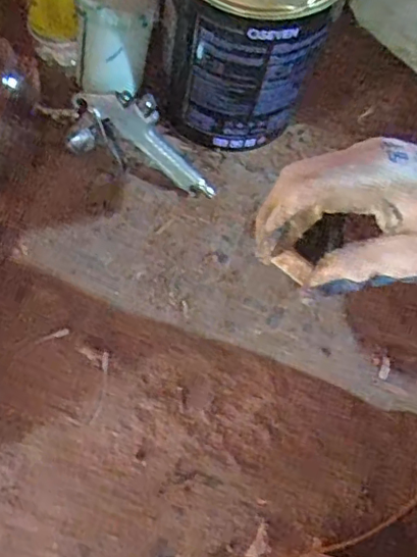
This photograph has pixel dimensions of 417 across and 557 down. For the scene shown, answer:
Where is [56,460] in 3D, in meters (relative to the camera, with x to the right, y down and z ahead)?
(-0.151, 0.180, 0.559)

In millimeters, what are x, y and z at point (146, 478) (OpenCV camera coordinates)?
(-61, 196, 560)

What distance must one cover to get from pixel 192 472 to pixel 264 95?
0.388 metres

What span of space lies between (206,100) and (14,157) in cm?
21.3

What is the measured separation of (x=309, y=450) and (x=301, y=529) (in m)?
0.074

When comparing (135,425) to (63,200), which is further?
(63,200)

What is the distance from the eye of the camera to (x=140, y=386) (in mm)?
589

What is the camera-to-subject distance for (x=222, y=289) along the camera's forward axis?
632 millimetres

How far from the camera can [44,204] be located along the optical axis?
627 millimetres

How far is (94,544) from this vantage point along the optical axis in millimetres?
536

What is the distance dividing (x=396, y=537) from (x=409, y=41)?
1.750 feet

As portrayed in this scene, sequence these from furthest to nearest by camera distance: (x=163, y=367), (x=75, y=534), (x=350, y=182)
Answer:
(x=163, y=367), (x=75, y=534), (x=350, y=182)

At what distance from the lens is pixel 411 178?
0.303m

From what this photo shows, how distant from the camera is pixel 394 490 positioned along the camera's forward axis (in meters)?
0.578

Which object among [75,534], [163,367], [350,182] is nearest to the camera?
[350,182]

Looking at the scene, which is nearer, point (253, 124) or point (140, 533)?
point (140, 533)

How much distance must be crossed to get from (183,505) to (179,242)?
0.275 metres

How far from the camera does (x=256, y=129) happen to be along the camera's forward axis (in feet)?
2.139

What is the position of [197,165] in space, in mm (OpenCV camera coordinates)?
(-14, -132, 680)

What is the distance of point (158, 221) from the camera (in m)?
0.653

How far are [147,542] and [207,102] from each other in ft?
1.462

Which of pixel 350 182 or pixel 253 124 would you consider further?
pixel 253 124

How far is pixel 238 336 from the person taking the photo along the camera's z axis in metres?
0.614
